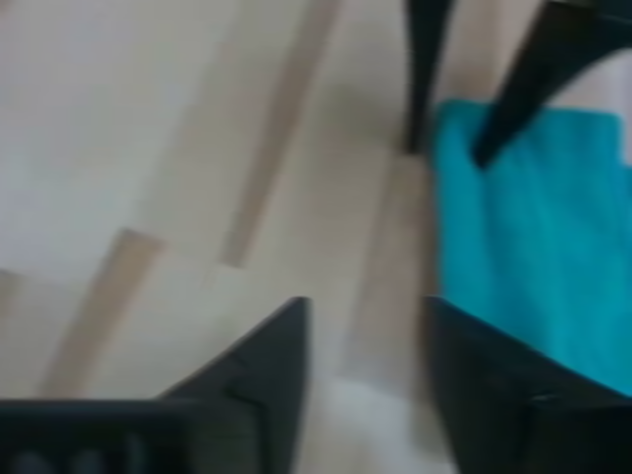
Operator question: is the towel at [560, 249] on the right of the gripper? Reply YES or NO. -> YES
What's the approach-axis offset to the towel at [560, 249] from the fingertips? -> The towel at [560, 249]: 8.5 cm.
